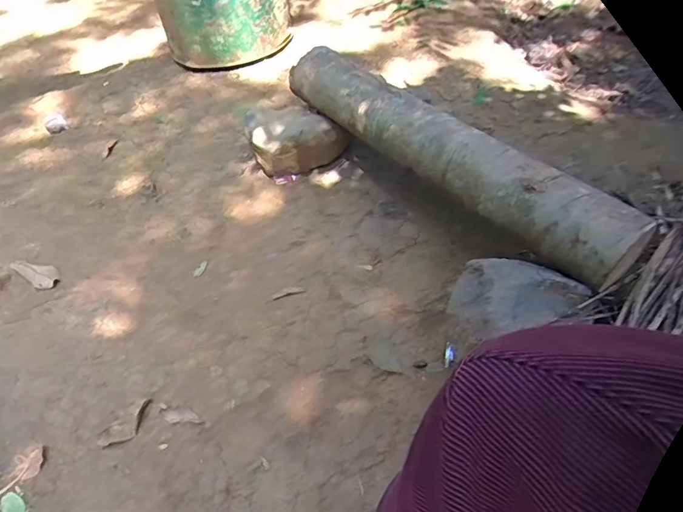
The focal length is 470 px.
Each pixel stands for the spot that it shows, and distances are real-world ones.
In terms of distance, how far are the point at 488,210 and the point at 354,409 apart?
0.479 m

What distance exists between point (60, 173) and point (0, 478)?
1.165 m

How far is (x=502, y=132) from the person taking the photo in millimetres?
1483

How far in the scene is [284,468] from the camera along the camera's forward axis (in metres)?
0.860

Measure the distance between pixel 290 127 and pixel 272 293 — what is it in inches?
21.45

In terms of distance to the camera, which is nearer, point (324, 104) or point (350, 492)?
point (350, 492)

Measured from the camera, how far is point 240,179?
1.563 metres

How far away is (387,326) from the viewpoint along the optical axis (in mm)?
1030

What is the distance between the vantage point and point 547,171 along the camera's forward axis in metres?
0.924

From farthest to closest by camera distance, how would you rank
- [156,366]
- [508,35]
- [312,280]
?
[508,35]
[312,280]
[156,366]

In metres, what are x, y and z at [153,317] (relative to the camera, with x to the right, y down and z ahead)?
(-0.452, 0.148, 1.136)

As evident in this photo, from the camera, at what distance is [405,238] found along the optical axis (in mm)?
1210

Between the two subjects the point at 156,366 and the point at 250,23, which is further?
the point at 250,23

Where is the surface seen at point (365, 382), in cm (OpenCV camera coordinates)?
(4.9, 25.7, 95.9)

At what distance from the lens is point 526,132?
4.676 ft

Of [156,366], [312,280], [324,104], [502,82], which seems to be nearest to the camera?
[156,366]

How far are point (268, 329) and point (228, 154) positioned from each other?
75.2 cm

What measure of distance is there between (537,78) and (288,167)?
0.952m

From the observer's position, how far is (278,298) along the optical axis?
1.132m

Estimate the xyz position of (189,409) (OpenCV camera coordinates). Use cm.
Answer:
(-31.1, 31.5, 96.7)

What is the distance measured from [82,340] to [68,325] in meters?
0.072

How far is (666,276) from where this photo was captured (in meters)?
0.938

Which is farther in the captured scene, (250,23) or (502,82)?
(250,23)
